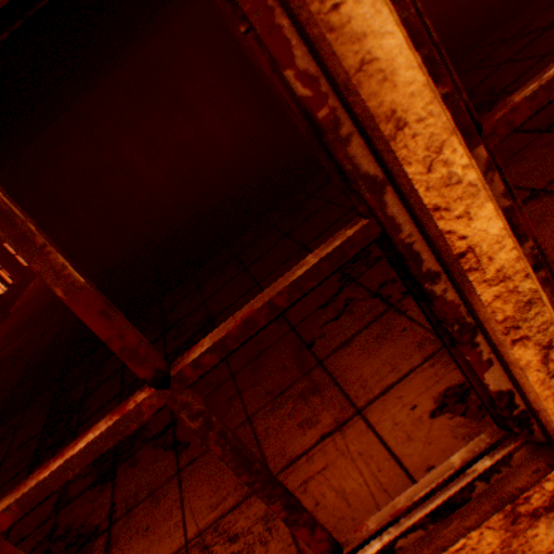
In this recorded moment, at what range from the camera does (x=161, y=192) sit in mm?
8069

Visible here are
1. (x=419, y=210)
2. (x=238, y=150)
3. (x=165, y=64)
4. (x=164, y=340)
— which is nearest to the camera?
(x=419, y=210)

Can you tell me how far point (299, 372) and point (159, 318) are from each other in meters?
2.86

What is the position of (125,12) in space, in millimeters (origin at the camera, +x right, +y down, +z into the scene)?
(-1504, -2593, 4563)

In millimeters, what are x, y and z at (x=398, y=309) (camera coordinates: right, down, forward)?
(705, 196, 2908)

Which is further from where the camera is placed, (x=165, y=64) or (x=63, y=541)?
(x=165, y=64)

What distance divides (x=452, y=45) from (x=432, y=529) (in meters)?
7.22

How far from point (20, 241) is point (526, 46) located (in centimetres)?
568

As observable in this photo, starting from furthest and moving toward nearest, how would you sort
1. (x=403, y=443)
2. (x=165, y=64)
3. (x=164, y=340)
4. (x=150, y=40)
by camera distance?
(x=165, y=64) → (x=150, y=40) → (x=164, y=340) → (x=403, y=443)

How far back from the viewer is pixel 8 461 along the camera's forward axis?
15.7 feet

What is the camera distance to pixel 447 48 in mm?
7028

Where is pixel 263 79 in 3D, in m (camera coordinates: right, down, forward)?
(-0.25, -3.12, 7.56)

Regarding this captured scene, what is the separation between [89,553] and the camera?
9.11ft

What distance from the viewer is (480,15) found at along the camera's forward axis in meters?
7.35

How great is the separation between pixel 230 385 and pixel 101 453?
7.76 ft

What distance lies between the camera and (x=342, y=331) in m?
3.07

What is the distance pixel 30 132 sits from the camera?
6382mm

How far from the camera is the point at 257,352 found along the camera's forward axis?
348cm

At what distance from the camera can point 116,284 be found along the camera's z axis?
8.24 m

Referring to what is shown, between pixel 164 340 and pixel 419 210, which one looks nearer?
pixel 419 210

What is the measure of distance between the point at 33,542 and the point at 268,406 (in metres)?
2.06

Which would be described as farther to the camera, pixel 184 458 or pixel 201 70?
pixel 201 70

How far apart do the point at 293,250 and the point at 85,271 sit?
16.2 ft
